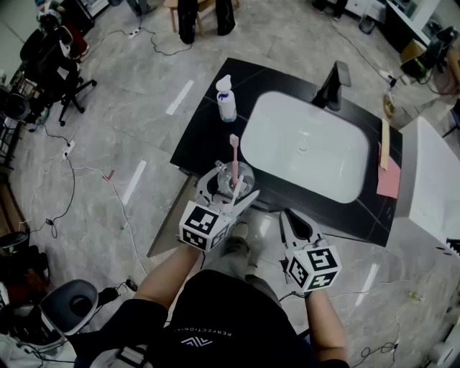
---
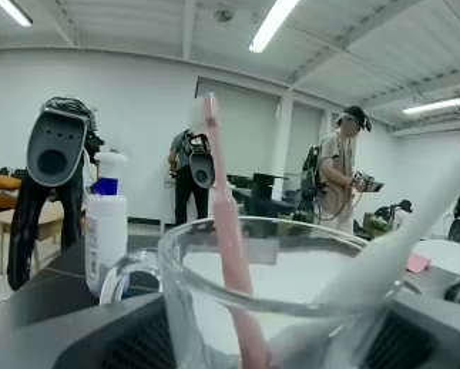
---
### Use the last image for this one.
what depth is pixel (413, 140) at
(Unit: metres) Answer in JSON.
{"result_m": 3.83}

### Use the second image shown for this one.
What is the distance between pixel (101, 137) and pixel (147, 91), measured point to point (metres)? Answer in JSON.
{"result_m": 1.02}

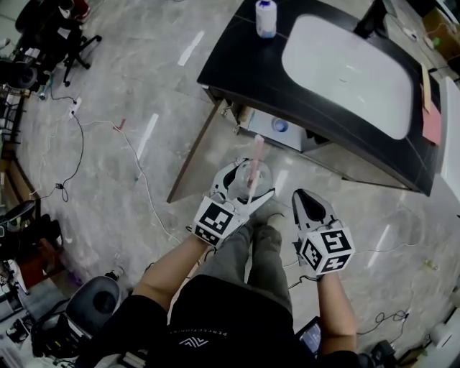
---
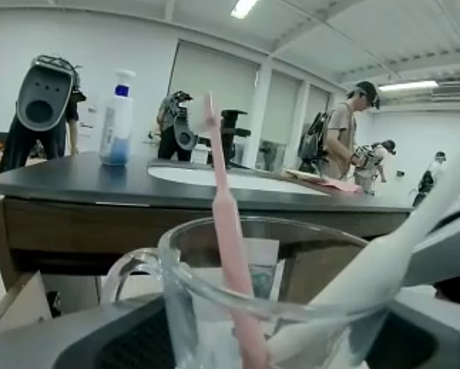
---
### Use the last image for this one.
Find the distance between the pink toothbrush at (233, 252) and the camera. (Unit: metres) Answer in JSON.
{"result_m": 0.11}

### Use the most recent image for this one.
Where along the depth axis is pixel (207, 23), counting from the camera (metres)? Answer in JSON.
{"result_m": 3.16}

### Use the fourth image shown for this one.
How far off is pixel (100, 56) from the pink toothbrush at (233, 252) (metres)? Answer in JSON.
{"result_m": 4.06}

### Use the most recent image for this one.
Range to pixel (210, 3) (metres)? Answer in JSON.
{"result_m": 2.65}

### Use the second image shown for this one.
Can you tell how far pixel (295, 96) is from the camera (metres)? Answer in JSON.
{"result_m": 3.94}

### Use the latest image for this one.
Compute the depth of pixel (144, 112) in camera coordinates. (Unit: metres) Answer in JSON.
{"result_m": 3.39}

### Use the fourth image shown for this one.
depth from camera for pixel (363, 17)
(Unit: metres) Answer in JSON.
{"result_m": 2.07}

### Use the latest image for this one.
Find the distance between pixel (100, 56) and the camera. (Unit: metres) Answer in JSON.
{"result_m": 2.94}

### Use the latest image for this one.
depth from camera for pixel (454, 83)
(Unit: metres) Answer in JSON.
{"result_m": 2.34}

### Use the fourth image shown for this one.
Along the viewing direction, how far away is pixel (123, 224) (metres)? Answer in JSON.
{"result_m": 0.21}

